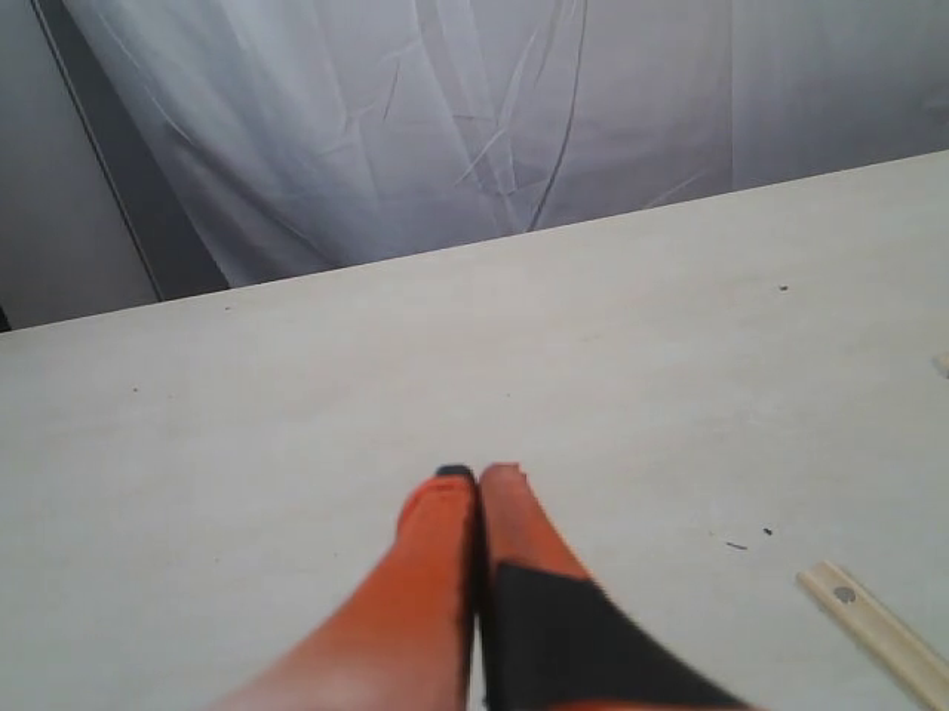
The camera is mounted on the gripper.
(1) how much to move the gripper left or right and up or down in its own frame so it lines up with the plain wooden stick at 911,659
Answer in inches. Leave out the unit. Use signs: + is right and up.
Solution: (6.5, -5.7)
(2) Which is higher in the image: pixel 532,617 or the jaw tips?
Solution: The jaw tips
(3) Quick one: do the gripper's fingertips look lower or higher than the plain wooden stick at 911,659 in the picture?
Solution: Higher
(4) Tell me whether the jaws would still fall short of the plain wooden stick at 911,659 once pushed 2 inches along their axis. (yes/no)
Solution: Yes
